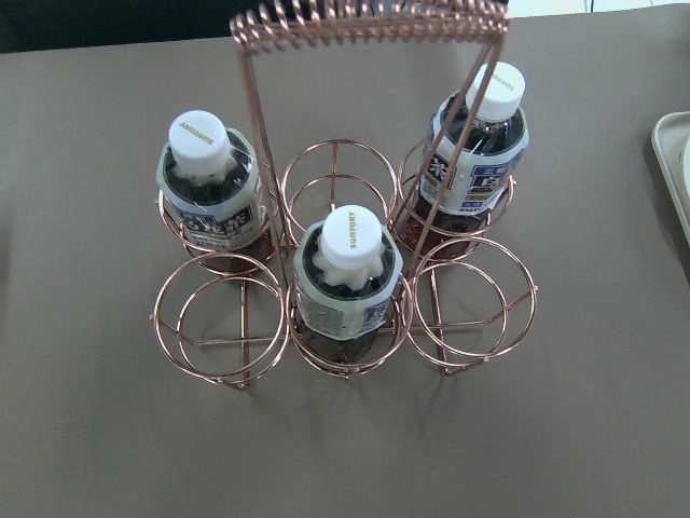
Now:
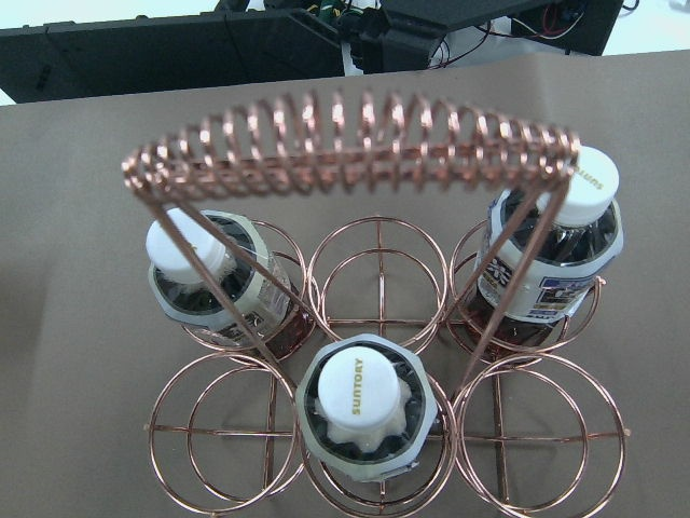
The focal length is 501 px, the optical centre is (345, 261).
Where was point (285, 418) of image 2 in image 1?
[257, 326]
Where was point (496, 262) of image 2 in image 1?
[436, 161]
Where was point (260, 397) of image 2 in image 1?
[232, 311]
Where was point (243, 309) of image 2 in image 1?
[241, 202]
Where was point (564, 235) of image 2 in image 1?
[487, 130]
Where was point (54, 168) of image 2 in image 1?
[4, 119]
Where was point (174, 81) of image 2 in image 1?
[117, 36]
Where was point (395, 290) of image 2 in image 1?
hidden
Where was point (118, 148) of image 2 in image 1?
[70, 99]
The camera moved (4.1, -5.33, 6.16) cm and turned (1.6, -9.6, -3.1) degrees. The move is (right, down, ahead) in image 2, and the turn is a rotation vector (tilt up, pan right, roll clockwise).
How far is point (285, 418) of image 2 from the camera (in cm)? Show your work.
In image 1: (257, 326)
Lens distortion: small
Corrected for the turn = (257, 326) rotated by (-1.6, 9.6, 3.1) degrees = (338, 337)
Shift in y = 337 − 418 = -81 px
Pixels from centre = 337 − 261 = 76 px
Depth = (focal length × move down − pixels from centre × move ahead) / shift = (501 × (-5.33) − 76 × 6.16) / (-81) = (-2670.33 − 468.16) / (-81) = -3138.49 / (-81) = 38.7 cm
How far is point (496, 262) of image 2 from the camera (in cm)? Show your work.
In image 1: (436, 161)
Lens distortion: small
Corrected for the turn = (436, 161) rotated by (-1.6, 9.6, 3.1) degrees = (531, 179)
Shift in y = 179 − 262 = -83 px
Pixels from centre = 179 − 261 = -82 px
Depth = (focal length × move down − pixels from centre × move ahead) / shift = (501 × (-5.33) − (-82) × 6.16) / (-83) = (-2670.33 − (-505.12)) / (-83) = -2165.21 / (-83) = 26.1 cm
